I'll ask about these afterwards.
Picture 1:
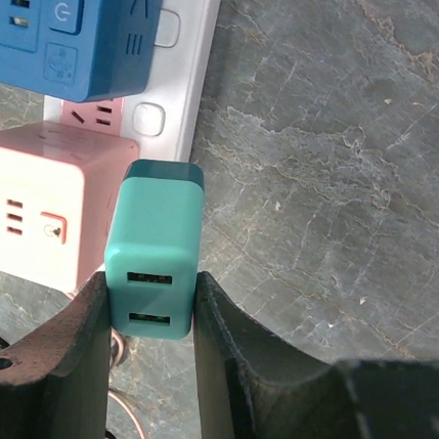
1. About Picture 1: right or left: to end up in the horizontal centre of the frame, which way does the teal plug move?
Right.
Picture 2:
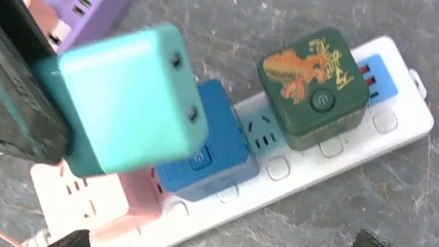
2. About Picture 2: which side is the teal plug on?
Left.
